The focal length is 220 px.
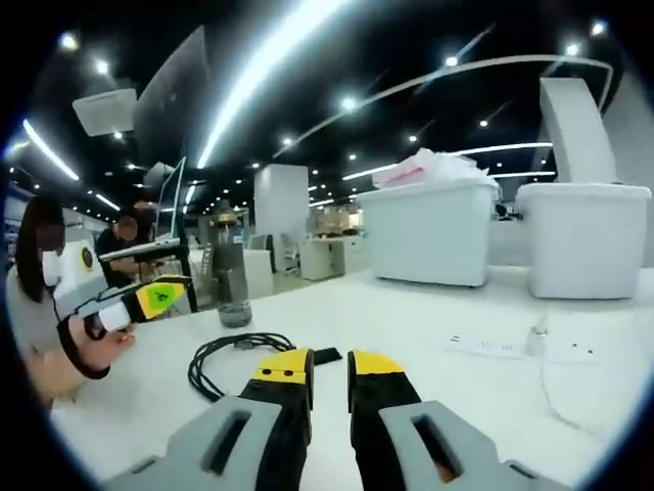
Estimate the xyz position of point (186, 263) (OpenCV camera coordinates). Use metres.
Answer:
(-0.570, 0.067, 0.675)

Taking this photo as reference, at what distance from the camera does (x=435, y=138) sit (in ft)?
12.597

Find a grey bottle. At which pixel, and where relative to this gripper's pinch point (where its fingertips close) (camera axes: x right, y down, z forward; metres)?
[231, 271], offset (-0.207, -0.007, 0.240)

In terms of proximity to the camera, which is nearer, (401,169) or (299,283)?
(401,169)

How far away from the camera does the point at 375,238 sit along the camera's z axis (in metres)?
0.673

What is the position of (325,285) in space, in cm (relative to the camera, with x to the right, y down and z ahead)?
(-3.5, 12.6, 67.3)

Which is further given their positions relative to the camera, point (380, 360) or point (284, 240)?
point (284, 240)

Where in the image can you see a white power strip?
[521, 346]

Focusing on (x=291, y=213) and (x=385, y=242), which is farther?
(x=291, y=213)

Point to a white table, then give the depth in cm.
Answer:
[429,317], 36.2 cm

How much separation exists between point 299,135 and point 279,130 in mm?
425

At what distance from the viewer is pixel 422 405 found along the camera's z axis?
0.052 meters

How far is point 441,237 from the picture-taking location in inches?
19.89

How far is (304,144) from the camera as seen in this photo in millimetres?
4335

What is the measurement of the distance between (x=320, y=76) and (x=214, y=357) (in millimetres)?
3174

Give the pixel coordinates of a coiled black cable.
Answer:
[230,353]

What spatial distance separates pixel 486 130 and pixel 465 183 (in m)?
4.370

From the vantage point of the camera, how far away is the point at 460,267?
1.585ft

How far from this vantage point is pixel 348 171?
16.999 feet

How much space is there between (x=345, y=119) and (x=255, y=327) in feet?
13.028

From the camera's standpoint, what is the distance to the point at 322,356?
0.892 ft
